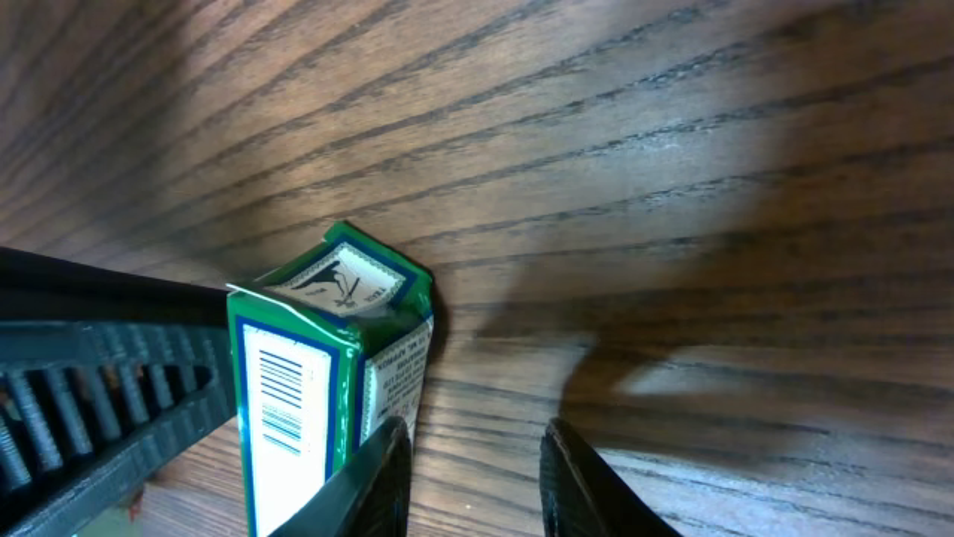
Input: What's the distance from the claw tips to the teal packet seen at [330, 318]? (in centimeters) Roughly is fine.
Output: 4 centimeters
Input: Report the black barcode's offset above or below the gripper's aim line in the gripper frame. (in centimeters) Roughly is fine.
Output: up: 2 centimeters
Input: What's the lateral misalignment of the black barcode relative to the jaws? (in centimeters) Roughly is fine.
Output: left: 3 centimeters
